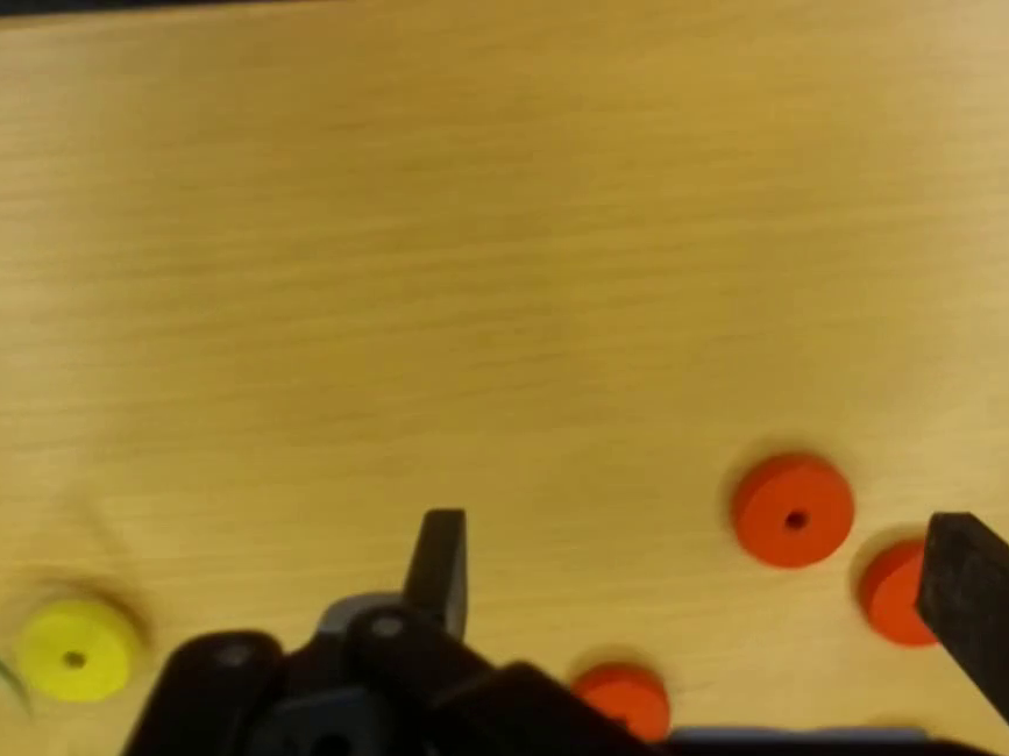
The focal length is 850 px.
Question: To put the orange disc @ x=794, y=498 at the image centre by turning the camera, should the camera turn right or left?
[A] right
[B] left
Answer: A

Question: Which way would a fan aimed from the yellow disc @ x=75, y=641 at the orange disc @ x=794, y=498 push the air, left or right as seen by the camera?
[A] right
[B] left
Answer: A

